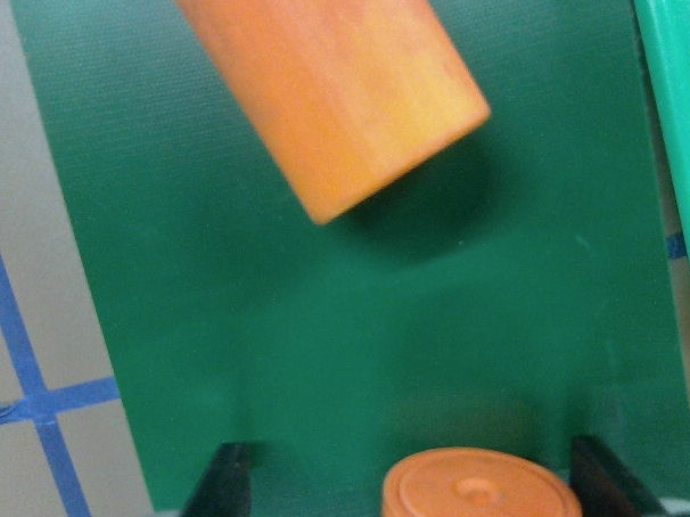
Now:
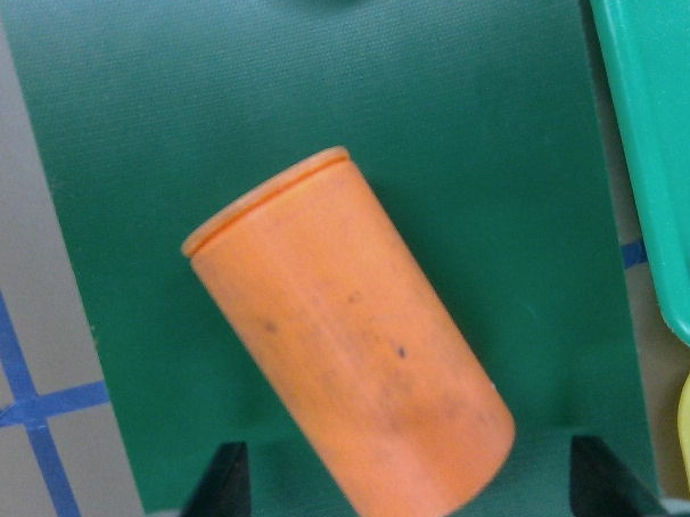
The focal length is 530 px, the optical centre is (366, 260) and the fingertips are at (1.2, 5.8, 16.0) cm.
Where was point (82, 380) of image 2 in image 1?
[92, 376]
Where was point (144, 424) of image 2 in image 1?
[153, 422]
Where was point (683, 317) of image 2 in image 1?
out of view
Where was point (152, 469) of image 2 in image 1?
[159, 468]
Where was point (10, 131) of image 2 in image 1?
[20, 117]
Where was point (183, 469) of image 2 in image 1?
[188, 469]
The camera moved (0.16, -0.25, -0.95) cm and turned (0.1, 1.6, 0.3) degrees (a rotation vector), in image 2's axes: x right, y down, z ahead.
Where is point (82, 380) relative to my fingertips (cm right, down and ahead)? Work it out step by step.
Same point in image 1: (92, 376)
Lens distortion: small
Without the rotation = (92, 376) rotated by (-0.1, -1.6, -0.3) degrees = (73, 380)
Disparity in x = 73 - 82 = -9 px, too small to triangulate
Estimated depth ~ 22.2 cm
Right of the camera = (x - centre x) * depth / focal length = (82 - 366) * 22.2 / 530 = -11.9 cm
Down from the camera = (y - centre y) * depth / focal length = (380 - 260) * 22.2 / 530 = 5.0 cm
From the fingertips = (right, down, depth) - fingertips = (-11.9, 5.0, 22.2) - (1.2, 5.8, 16.0) = (-13.1, -0.8, 6.2) cm
Would closing now pinch that exact spot? no
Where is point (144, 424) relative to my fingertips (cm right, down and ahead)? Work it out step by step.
Same point in image 1: (153, 422)
Lens distortion: small, but the parallax is too slight for a reliable depth
Estimated depth ~ 15.1 cm
Right of the camera = (x - centre x) * depth / focal length = (144 - 366) * 15.1 / 530 = -6.3 cm
Down from the camera = (y - centre y) * depth / focal length = (424 - 260) * 15.1 / 530 = 4.7 cm
From the fingertips = (right, down, depth) - fingertips = (-6.3, 4.7, 15.1) - (1.2, 5.8, 16.0) = (-7.5, -1.1, -0.9) cm
Would closing now pinch that exact spot? no
